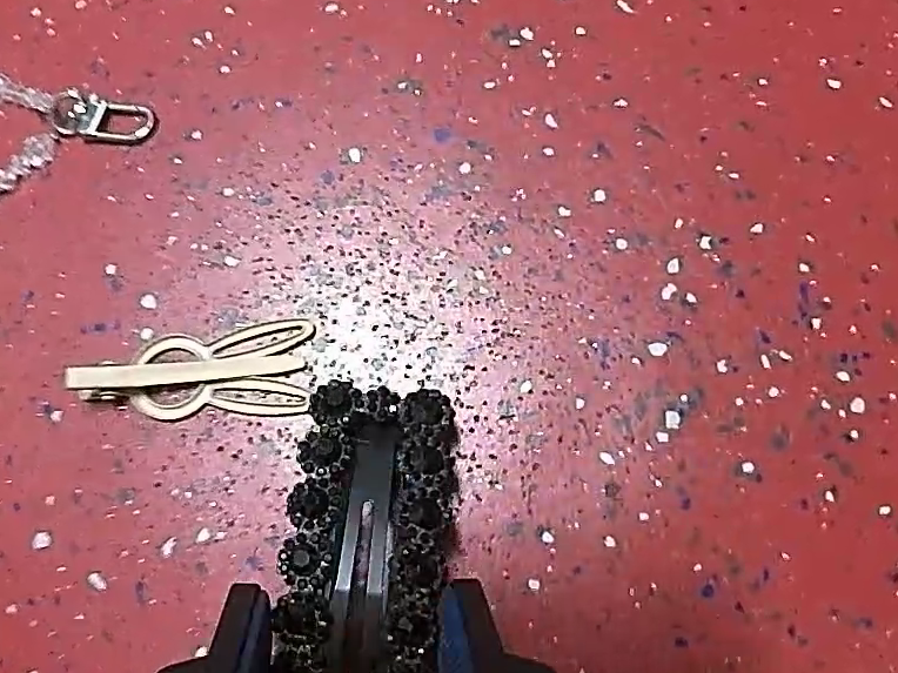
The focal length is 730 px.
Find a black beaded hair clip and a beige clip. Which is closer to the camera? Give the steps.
Black beaded hair clip: at (372, 505), depth ~ 12.1 cm
Beige clip: at (235, 372), depth ~ 15.3 cm
Comparison: 12.1 < 15.3
Answer: black beaded hair clip
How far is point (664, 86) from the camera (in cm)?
15.3
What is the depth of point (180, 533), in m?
0.150
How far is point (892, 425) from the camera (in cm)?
13.1
